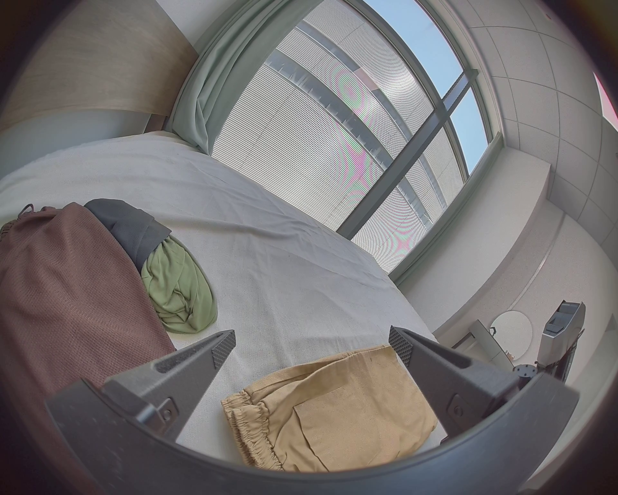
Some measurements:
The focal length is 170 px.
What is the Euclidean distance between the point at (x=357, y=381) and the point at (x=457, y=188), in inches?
96.7 in
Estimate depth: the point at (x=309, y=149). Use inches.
41.7 in
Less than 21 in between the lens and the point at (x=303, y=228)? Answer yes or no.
No
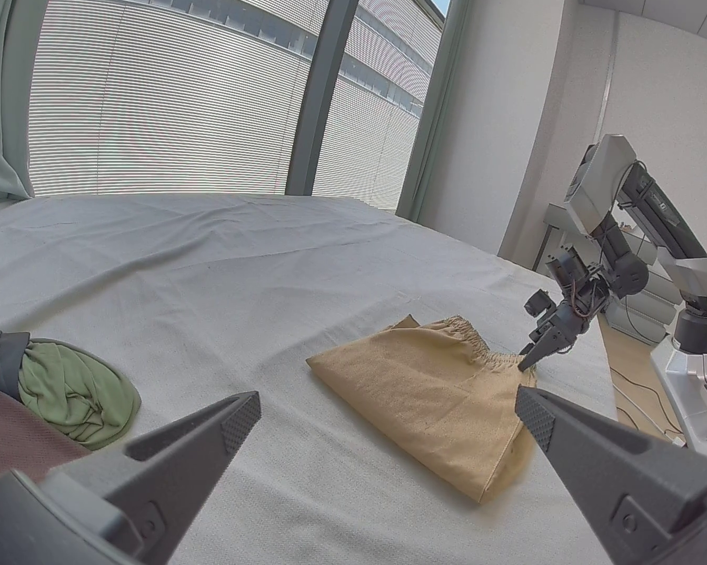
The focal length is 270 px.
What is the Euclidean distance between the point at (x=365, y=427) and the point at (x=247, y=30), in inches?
60.0 in
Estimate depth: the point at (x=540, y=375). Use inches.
15.6 in
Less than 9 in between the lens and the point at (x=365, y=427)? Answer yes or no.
No
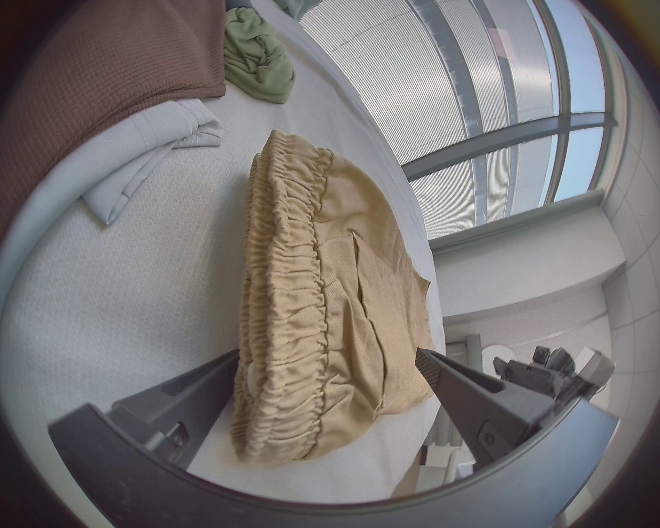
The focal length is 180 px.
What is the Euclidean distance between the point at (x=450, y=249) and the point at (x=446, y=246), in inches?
2.3 in
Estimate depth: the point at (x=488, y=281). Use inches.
59.0 in
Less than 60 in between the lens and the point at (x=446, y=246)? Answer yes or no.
No
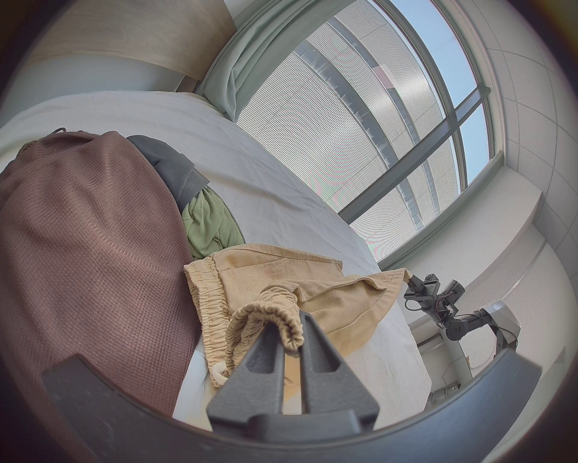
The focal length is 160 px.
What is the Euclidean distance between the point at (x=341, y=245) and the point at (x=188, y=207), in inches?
27.2 in
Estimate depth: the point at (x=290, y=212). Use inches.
20.0 in
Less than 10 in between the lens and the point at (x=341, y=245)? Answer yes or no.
No
